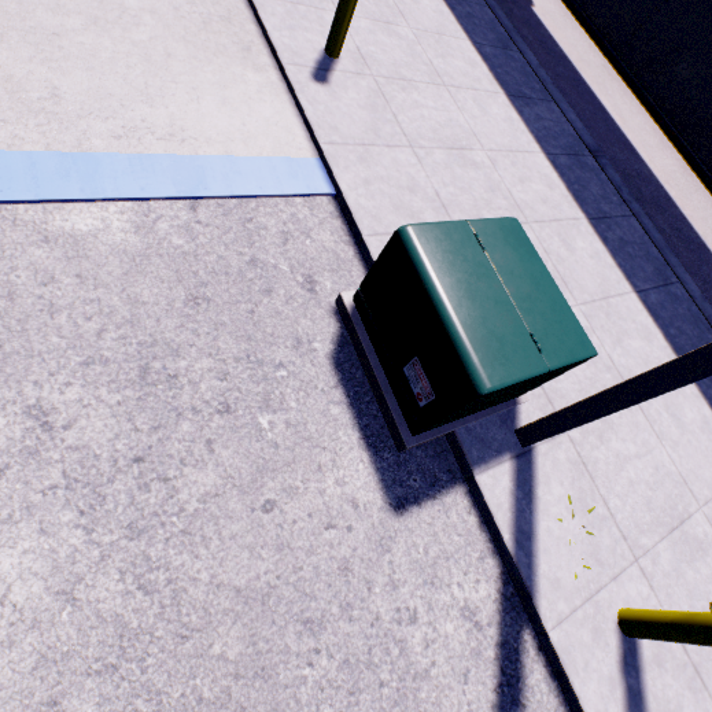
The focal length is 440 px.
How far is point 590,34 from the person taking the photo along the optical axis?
6712 millimetres

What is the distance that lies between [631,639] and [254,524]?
127 inches

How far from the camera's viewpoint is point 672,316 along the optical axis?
588 centimetres

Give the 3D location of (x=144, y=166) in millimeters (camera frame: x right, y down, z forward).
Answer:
(-1858, -1674, 3945)

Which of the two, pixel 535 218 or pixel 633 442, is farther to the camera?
pixel 535 218

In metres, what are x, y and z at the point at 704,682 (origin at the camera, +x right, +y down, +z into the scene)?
(2.94, 2.75, 3.60)

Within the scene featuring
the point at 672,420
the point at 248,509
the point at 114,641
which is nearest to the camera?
the point at 114,641

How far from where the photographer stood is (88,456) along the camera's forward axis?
114 inches

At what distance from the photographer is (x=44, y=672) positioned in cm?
240

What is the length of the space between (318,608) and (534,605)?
1695mm

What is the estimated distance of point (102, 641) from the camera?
8.29ft

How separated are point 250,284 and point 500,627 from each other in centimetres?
342

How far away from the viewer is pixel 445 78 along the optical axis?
21.0ft

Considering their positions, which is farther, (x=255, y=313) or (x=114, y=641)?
(x=255, y=313)

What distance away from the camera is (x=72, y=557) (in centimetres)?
264

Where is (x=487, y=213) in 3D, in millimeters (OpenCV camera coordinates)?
(1634, -1761, 5337)

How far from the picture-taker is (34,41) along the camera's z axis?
4.10m

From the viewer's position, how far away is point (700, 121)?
18.9 ft

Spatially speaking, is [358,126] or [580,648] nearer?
[580,648]

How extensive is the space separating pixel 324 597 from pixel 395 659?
0.64 metres

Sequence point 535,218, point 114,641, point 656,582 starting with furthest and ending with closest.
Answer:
point 535,218 > point 656,582 > point 114,641

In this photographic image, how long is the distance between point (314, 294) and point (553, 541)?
2.99m

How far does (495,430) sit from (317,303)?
1993mm
